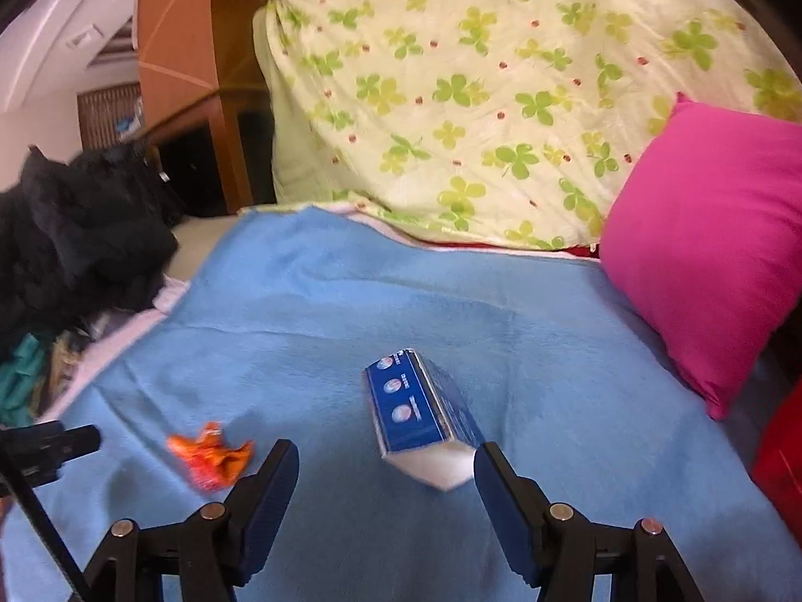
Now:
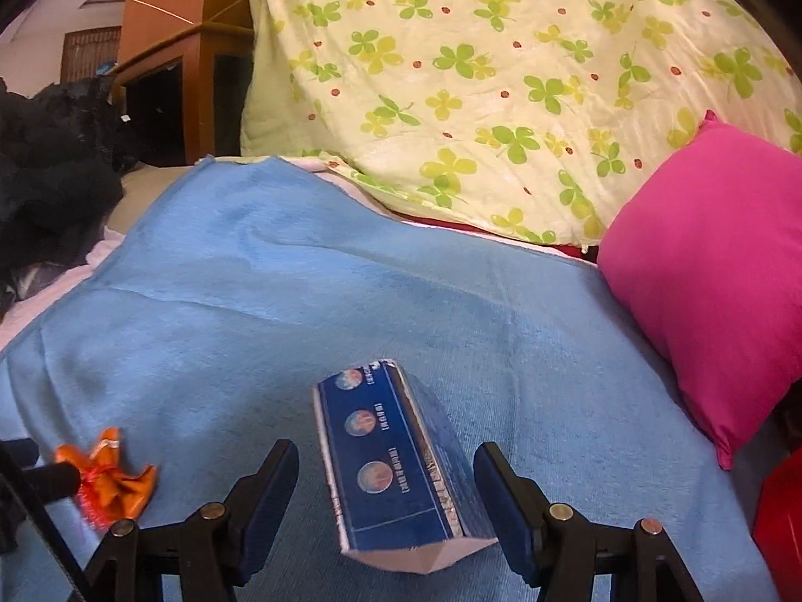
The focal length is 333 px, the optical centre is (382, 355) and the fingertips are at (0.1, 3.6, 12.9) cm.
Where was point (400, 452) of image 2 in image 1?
[416, 398]
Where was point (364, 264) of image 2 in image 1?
[396, 289]
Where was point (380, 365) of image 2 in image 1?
[403, 352]
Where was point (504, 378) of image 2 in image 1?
[502, 360]
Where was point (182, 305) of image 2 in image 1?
[254, 334]
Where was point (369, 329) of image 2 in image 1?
[402, 337]
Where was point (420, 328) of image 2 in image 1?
[440, 333]
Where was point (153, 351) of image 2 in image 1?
[236, 368]
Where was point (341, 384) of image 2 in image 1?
[380, 366]
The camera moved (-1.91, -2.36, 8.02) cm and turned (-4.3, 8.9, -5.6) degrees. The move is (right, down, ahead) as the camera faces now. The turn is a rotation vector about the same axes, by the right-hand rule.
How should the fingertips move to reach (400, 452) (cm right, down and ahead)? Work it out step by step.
Same point in image 1: (416, 398)
Lens distortion: small
Without the rotation = (416, 398) rotated by (4.3, -8.9, 5.6) degrees = (361, 373)
Disparity in y = 373 − 452 = -79 px
Pixels from centre = 373 − 355 = 18 px
Depth = (focal length × move down − pixels from centre × move ahead) ÷ disparity = (333 × (-2.36) − 18 × 8.02) ÷ (-79) = (-785.88 − 144.36) ÷ (-79) = -930.24 ÷ (-79) = 11.8 cm
Right of the camera = (x − centre x) × depth ÷ focal length = (400 − 382) × 11.8 ÷ 333 = 0.6 cm
Down from the camera = (y − centre y) × depth ÷ focal length = (452 − 355) × 11.8 ÷ 333 = 3.4 cm
From the fingertips = (right, down, depth) − fingertips = (0.6, 3.4, 11.8) − (0.1, 3.6, 12.9) = (0.5, -0.2, -1.1) cm
Between the fingers? yes
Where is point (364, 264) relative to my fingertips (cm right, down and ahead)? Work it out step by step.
Same point in image 1: (396, 289)
Lens distortion: small
Without the rotation = (396, 289) rotated by (4.3, -8.9, 5.6) degrees = (352, 261)
Disparity in x = 352 − 364 = -12 px
Pixels from centre = 352 − 382 = -30 px
Depth = (focal length × move right − pixels from centre × move ahead) ÷ disparity = (333 × (-1.91) − (-30) × 8.02) ÷ (-12) = (-636.03 − (-240.6)) ÷ (-12) = -395.43 ÷ (-12) = 33.0 cm
Right of the camera = (x − centre x) × depth ÷ focal length = (364 − 382) × 33.0 ÷ 333 = -1.8 cm
Down from the camera = (y − centre y) × depth ÷ focal length = (264 − 355) × 33.0 ÷ 333 = -9.0 cm
From the fingertips = (right, down, depth) − fingertips = (-1.8, -9.0, 33.0) − (0.1, 3.6, 12.9) = (-1.9, -12.6, 20.1) cm
Between the fingers? no
